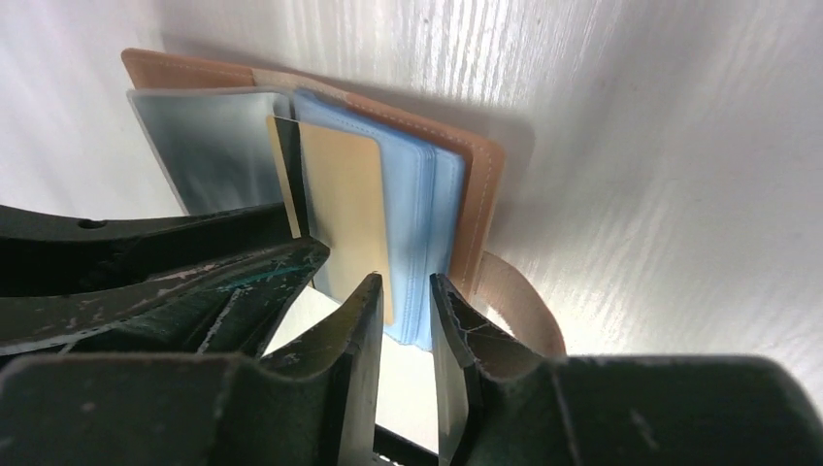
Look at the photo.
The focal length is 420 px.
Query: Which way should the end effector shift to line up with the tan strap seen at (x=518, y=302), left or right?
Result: Right
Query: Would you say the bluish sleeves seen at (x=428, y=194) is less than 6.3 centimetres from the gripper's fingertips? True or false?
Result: True
